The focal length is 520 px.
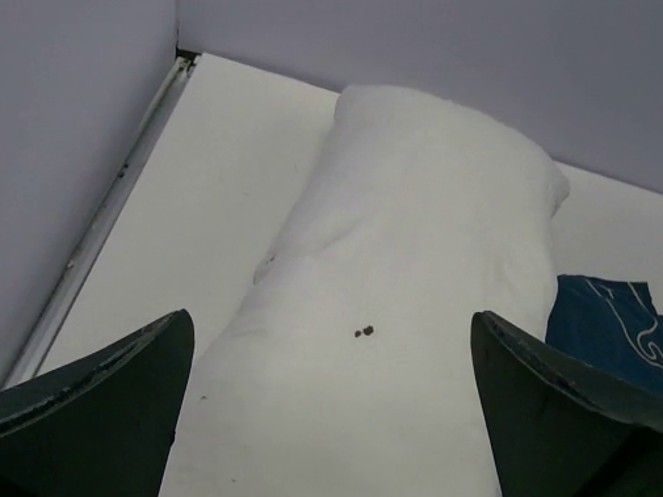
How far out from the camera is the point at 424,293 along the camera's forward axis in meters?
0.450

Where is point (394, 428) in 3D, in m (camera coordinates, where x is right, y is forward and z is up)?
(0.048, 0.390, -0.135)

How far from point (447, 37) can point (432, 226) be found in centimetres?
37.9

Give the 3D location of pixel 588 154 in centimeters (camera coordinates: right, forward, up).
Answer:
(43.0, 85.7, 15.8)

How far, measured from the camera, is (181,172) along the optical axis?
686 mm

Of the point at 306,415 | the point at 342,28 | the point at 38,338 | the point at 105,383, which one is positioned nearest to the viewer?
the point at 105,383

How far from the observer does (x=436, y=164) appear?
545 millimetres

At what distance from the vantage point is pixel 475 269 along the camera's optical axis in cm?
47.5

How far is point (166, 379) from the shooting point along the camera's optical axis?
0.128 metres

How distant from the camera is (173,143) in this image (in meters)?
0.709

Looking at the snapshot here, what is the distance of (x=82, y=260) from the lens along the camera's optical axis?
617 mm

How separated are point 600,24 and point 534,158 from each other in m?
0.233

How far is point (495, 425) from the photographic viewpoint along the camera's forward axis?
12.4 centimetres

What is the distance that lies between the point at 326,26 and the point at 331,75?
0.082 m

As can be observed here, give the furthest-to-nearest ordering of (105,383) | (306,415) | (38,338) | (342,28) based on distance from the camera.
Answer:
(342,28) > (38,338) > (306,415) > (105,383)

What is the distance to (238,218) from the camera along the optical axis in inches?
26.24

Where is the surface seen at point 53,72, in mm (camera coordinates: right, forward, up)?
(-254, 489, 161)

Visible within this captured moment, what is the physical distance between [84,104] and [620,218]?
30.69 inches

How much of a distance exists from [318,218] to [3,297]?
0.309 meters

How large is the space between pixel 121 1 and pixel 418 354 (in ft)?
1.639

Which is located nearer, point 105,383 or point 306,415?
point 105,383

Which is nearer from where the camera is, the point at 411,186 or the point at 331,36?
the point at 411,186

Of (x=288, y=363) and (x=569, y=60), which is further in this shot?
(x=569, y=60)
